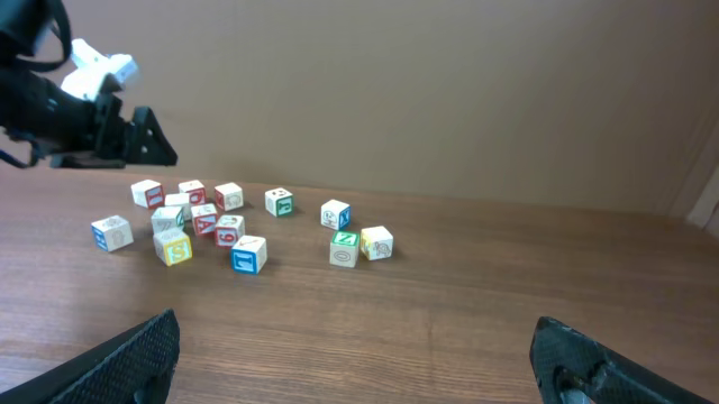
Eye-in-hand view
Once the picture is given a quarter turn to the left, is the blue-lettered cube @ (x=335, y=209) positioned lower or higher than the bird cube @ (x=110, y=229)?

higher

Imagine showing someone this image flipped left-to-right; which object would they see farther left, the blue-lettered cube @ (x=335, y=209) or the bird cube @ (x=110, y=229)?

the blue-lettered cube

